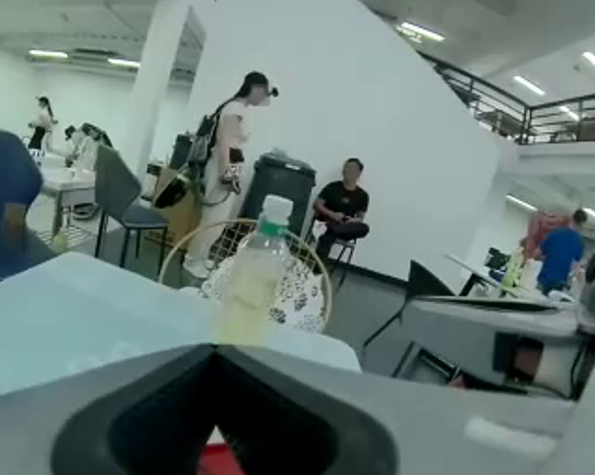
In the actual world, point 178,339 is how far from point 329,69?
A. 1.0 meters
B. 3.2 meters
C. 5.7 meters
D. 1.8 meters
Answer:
B.
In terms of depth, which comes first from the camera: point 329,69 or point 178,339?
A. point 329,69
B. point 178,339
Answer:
B.
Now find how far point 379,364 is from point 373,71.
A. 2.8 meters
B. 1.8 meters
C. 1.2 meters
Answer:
A.
